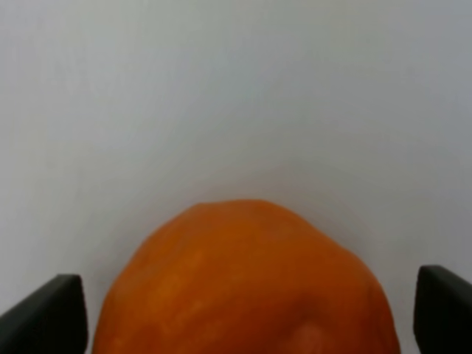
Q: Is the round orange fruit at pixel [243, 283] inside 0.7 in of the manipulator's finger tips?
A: no
